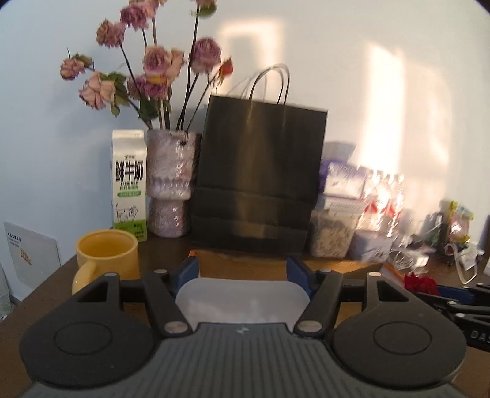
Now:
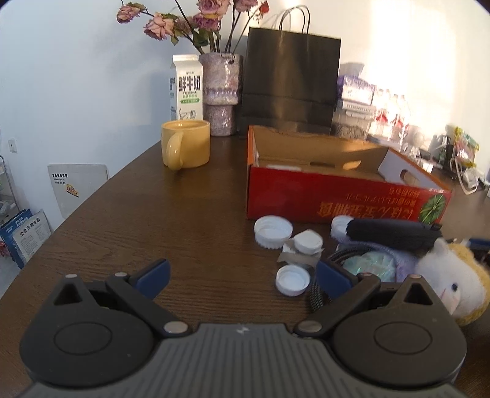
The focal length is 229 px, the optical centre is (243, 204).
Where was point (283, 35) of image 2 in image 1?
[253, 107]
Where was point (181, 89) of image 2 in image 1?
[118, 179]
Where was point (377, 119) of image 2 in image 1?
[365, 210]
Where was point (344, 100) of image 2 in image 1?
[327, 196]
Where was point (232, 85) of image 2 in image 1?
[183, 175]
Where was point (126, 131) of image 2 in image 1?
[74, 208]
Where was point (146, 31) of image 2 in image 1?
[81, 96]
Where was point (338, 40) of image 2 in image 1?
[324, 113]
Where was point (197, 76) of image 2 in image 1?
[140, 162]
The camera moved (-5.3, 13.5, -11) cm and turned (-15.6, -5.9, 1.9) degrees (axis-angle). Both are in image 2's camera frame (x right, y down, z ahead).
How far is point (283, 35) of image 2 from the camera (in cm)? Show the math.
In image 1: (253, 107)
Lens distortion: too large to triangulate
Depth by eye ≈ 48.5 cm
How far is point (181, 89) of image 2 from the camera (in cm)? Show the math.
In image 1: (118, 179)
Lens distortion: too large to triangulate
Depth by eye ≈ 50.6 cm
